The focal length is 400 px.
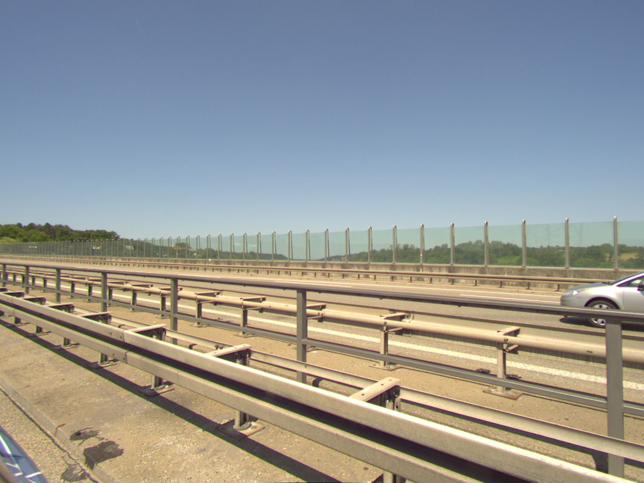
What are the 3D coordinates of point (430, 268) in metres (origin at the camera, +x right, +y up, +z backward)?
(6.74, -1.61, -24.88)

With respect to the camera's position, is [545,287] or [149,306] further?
[545,287]

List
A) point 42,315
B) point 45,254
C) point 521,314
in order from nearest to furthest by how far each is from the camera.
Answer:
point 42,315 < point 521,314 < point 45,254

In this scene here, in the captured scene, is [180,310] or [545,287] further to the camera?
[545,287]

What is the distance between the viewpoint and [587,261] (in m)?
19.7

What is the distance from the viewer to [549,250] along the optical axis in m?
20.8

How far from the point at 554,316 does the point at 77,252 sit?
7206 cm

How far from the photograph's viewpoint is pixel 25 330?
689 centimetres

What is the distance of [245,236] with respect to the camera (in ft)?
122

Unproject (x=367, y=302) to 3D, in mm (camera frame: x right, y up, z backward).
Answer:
(1567, -2025, -13832)

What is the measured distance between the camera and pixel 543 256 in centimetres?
2099

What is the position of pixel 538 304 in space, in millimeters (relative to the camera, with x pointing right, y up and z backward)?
(7797, -2190, -14519)

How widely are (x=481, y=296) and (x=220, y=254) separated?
2784 centimetres

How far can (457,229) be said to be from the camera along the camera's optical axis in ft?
79.6

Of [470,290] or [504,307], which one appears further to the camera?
[470,290]

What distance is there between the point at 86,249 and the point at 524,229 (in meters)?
63.7

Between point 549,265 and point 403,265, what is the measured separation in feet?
27.6

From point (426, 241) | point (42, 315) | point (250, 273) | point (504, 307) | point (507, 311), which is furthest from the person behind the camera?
point (250, 273)

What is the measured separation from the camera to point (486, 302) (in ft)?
47.3

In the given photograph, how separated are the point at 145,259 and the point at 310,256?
27.9m

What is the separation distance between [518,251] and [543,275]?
69.5 inches

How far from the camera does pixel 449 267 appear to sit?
79.1 ft

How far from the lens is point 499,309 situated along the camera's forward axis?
489 inches
